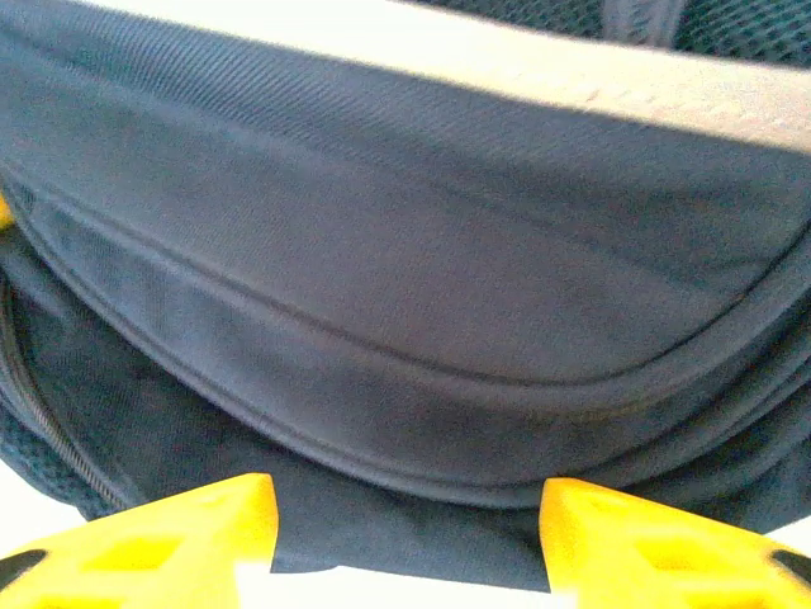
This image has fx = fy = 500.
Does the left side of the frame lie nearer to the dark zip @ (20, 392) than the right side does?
Yes
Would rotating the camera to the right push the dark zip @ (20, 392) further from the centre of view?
Yes
